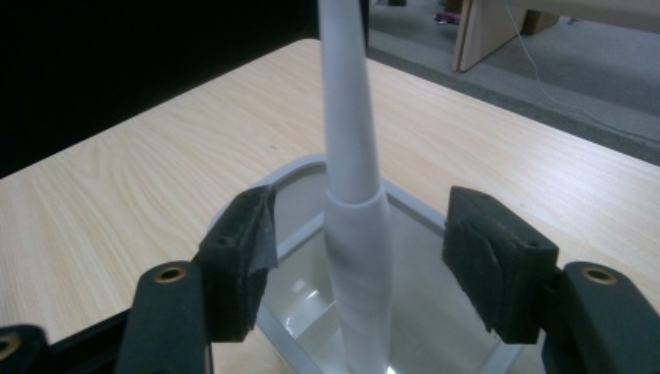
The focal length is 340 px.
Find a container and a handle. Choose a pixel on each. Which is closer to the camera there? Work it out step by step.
Container: at (301, 183), depth ~ 16.4 cm
Handle: at (354, 194), depth ~ 9.2 cm
Compare the depths: 9.2 < 16.4
Closer: handle
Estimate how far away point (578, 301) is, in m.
0.060
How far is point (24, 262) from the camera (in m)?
0.272
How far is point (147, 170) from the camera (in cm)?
33.5
